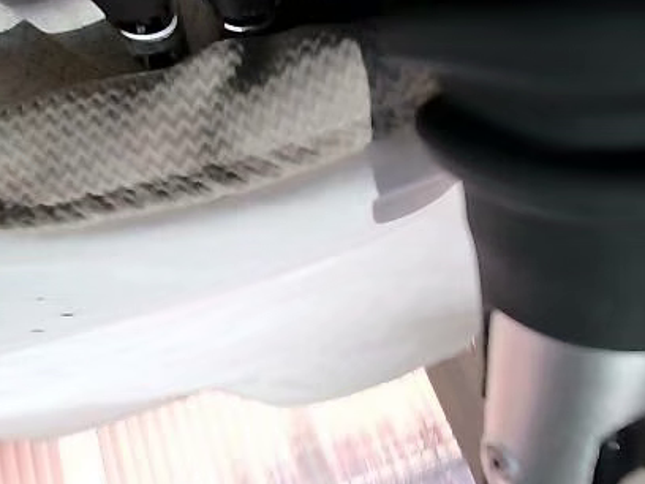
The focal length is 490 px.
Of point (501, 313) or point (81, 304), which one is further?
point (81, 304)

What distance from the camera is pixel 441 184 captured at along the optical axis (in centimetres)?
17.2

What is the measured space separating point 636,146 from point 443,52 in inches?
0.96

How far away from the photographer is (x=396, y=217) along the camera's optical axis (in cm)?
19.0

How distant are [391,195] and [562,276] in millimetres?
97

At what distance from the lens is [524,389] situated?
93mm

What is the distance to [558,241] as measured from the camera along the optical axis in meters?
0.073

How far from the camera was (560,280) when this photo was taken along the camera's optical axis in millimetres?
77

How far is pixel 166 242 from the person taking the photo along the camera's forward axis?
0.534 feet

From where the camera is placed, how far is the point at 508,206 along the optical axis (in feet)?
0.244

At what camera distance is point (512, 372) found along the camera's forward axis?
9.4 centimetres

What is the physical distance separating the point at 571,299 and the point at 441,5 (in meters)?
0.046

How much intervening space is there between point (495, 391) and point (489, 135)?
0.174ft

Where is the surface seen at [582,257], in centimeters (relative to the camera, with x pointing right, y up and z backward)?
(3.5, -0.2, -7.3)

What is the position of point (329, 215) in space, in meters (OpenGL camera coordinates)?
(0.002, 0.009, -0.178)

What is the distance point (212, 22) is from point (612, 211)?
0.078 metres

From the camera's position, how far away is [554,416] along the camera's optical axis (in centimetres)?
9.2

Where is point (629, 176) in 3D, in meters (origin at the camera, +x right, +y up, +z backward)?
(0.036, 0.008, -0.063)
